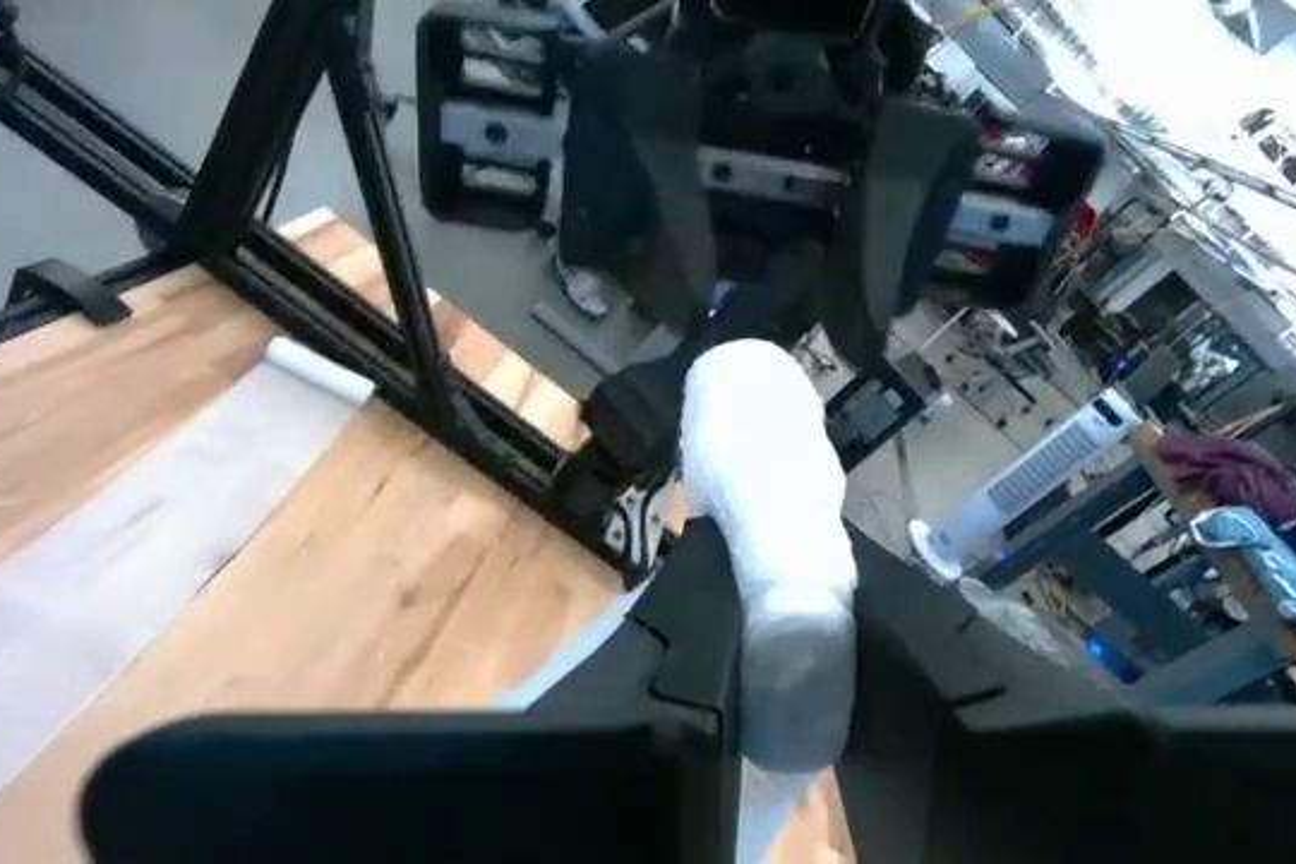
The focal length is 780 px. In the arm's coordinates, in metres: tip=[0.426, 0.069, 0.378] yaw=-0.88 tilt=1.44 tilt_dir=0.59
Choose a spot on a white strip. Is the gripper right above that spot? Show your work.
White strip: pixel (34, 637)
Going straight down, the gripper lands: below the image
Gap right in the image ≈ -0.129 m
Gap up in the image ≈ 0.187 m
Image right, in the arm's axes = (cos(yaw), sin(yaw)) = (cos(-0.88), sin(-0.88)) = (0.637, -0.771)
Image up, in the arm's axes = (-sin(yaw), cos(yaw)) = (0.771, 0.637)
Move = gap right × image right + gap up × image up = -0.129 × (0.637, -0.771) + 0.187 × (0.771, 0.637) = (0.062, 0.219) m
Goal = tip + move = (0.426, 0.069) + (0.062, 0.219) = (0.488, 0.288) m
Length of the move = √(0.062² + 0.219²) = 0.228 m
Lined up (within 0.02 m)? 0.228 ≥ 0.02, so no
